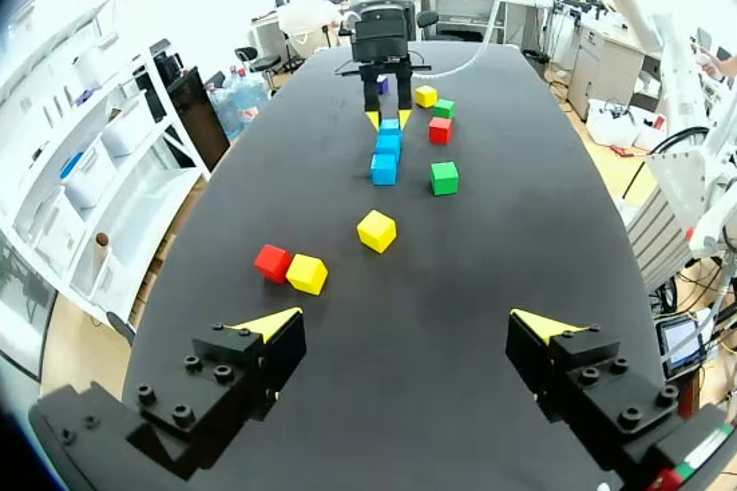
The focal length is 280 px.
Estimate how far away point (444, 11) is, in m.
2.429
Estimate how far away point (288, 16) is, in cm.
165.6
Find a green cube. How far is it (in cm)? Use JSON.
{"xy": [443, 171], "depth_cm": 35.9}
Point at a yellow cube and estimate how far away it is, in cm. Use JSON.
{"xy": [379, 232], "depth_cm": 30.3}
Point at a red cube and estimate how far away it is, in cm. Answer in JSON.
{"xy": [272, 261], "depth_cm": 28.3}
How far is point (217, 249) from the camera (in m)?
0.327
